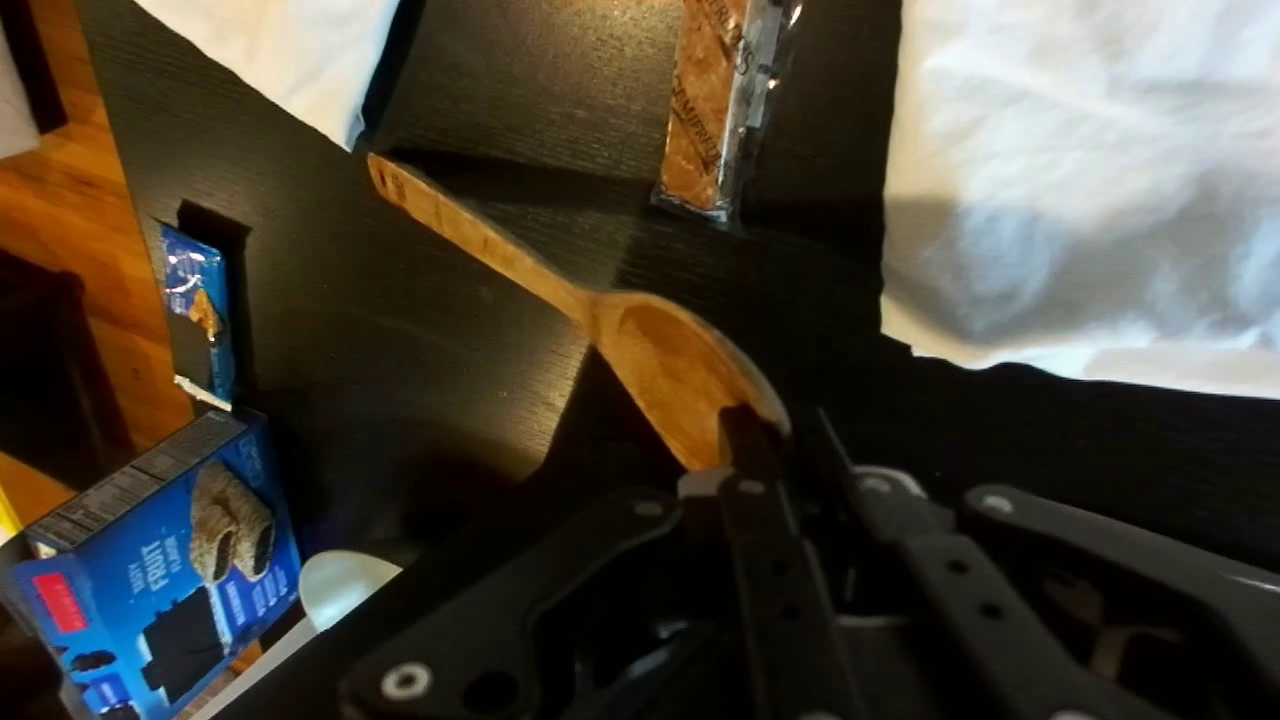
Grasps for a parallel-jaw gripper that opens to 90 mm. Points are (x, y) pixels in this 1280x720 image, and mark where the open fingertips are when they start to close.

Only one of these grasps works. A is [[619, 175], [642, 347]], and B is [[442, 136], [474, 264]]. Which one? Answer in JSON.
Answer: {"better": "B", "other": "off_balance"}

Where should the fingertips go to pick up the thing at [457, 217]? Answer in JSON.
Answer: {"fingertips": [[472, 153], [506, 291]]}

